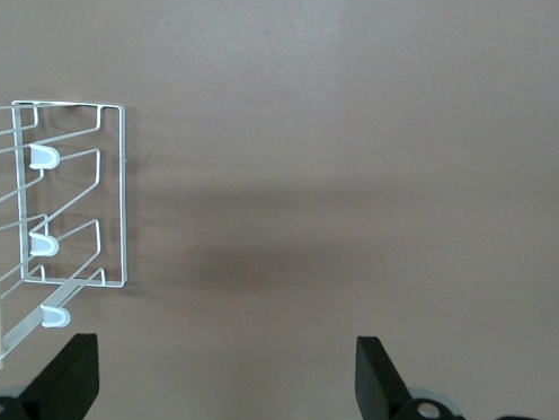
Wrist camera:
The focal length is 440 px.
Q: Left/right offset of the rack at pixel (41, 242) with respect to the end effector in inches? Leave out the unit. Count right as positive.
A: -7.1
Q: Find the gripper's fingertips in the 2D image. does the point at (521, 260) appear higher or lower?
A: higher
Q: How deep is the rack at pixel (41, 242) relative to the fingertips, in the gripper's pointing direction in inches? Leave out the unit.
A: 8.6
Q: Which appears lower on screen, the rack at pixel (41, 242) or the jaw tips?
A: the jaw tips
